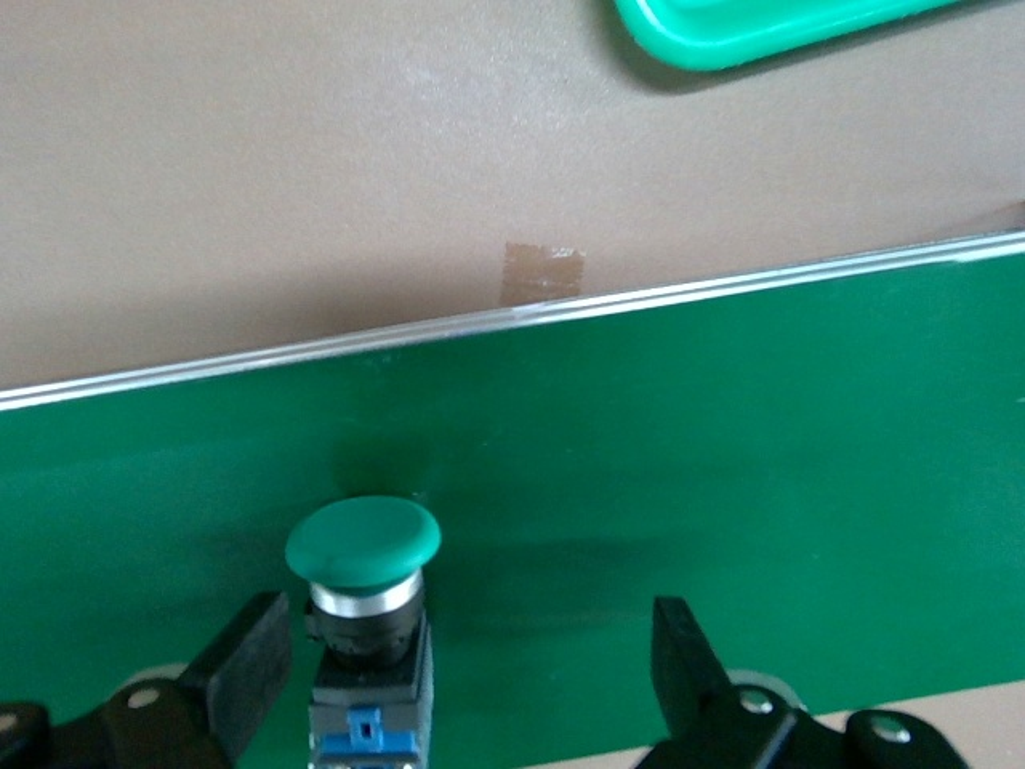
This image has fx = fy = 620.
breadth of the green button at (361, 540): 0.038 metres
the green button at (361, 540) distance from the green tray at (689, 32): 0.175 metres
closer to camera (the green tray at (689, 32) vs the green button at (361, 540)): the green button
